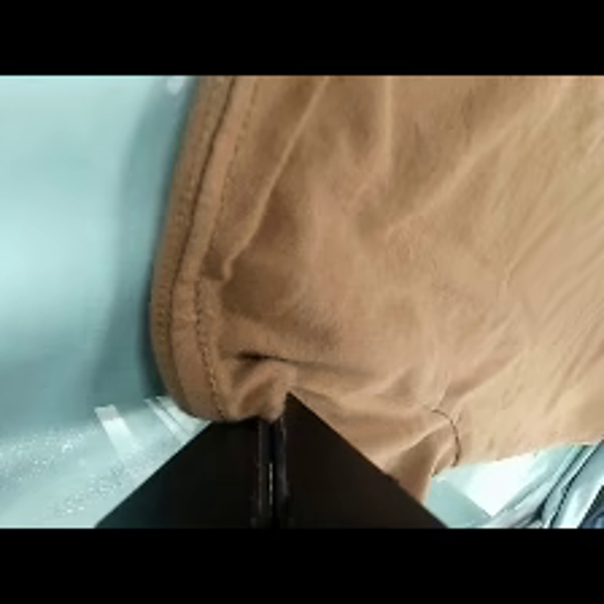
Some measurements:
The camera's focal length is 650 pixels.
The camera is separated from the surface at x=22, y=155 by 100 mm.
